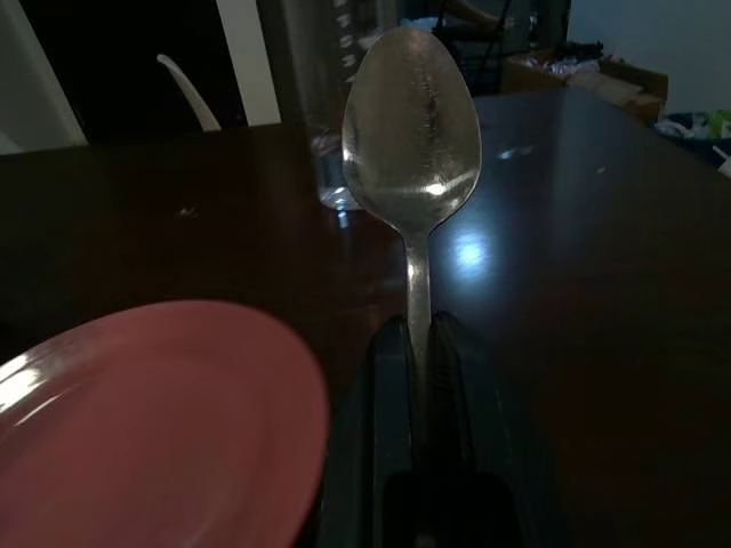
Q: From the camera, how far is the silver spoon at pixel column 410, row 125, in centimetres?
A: It's 13.6 cm away.
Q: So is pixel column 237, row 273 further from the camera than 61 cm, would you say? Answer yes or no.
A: no
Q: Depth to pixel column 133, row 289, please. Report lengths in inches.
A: Maybe 13.3 in.
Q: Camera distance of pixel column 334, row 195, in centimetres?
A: Roughly 39.3 cm.
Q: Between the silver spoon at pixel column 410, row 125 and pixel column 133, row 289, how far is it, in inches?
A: Estimated: 10.9 in.
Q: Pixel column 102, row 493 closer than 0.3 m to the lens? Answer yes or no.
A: yes
